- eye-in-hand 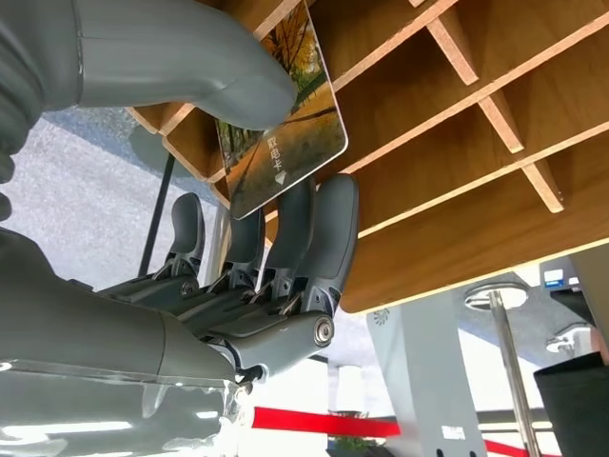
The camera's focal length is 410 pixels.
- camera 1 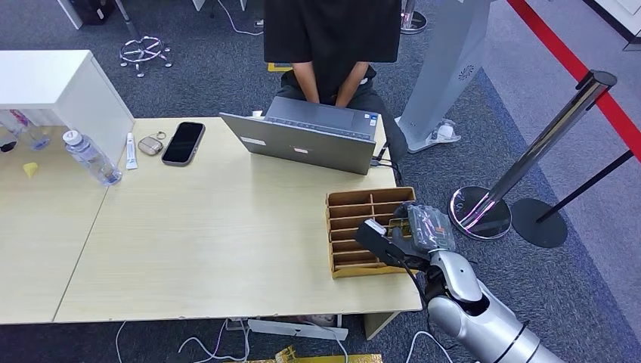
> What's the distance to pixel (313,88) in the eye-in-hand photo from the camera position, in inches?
5 in
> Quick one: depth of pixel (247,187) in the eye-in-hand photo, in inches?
6 in
